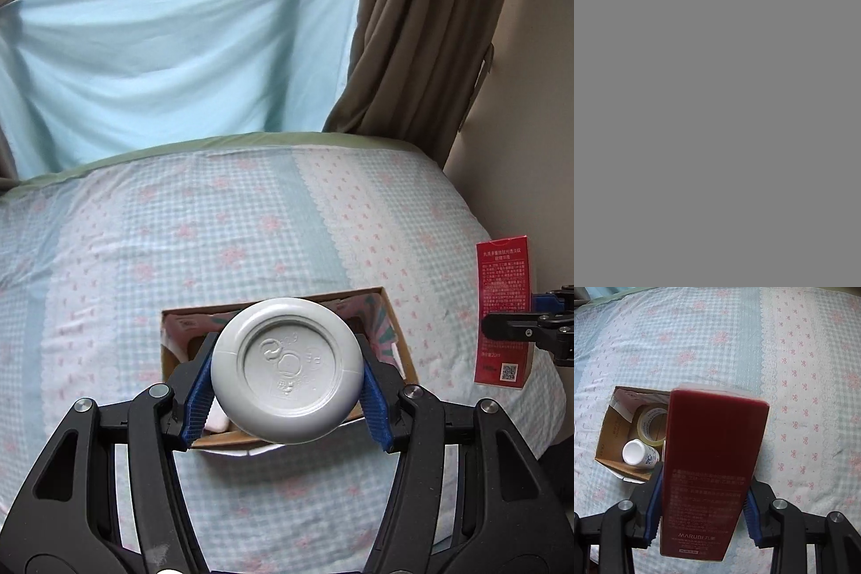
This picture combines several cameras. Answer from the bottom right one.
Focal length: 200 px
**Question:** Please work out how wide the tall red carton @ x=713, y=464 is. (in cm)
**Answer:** roughly 3.8 centimetres

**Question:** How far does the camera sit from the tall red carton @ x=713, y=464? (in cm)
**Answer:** roughly 8.0 centimetres

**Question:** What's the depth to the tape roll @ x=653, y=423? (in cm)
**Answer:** roughly 47.2 centimetres

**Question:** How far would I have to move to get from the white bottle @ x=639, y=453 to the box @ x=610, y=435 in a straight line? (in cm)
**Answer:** roughly 12.1 centimetres

